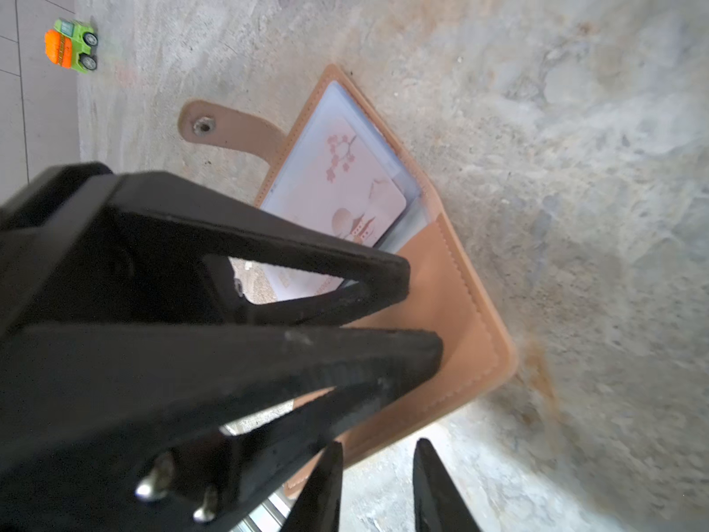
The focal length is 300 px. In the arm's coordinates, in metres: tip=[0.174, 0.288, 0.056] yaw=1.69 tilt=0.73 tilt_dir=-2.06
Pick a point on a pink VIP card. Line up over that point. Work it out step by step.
Pink VIP card: pixel (342, 200)
Going straight down, the gripper lands at: (376, 453)
Error right in the picture: about -0.052 m
Error up in the picture: about 0.085 m
Picture right, in the arm's axes = (cos(yaw), sin(yaw)) = (cos(1.69), sin(1.69)) = (-0.119, 0.993)
Picture up, in the arm's axes = (-sin(yaw), cos(yaw)) = (-0.993, -0.119)
Move = error right * picture right + error up * picture up = -0.052 * (-0.119, 0.993) + 0.085 * (-0.993, -0.119) = (-0.078, -0.062) m
New position = tip + move = (0.174, 0.288) + (-0.078, -0.062) = (0.096, 0.226) m
Length of the move = sqrt((-0.078)^2 + (-0.062)^2) = 0.100 m
Lined up to begin with (within 0.02 m)? 0.100 >= 0.02, so no
